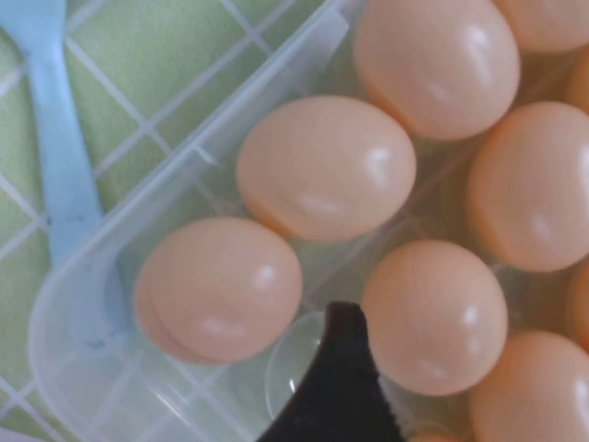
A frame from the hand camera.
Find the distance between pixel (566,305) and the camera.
~0.191 m
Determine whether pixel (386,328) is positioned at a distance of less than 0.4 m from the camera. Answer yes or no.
yes
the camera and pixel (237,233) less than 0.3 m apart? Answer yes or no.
yes
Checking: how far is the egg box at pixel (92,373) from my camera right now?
~0.196 m
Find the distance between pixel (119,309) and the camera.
~0.191 m
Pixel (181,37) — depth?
~0.193 m
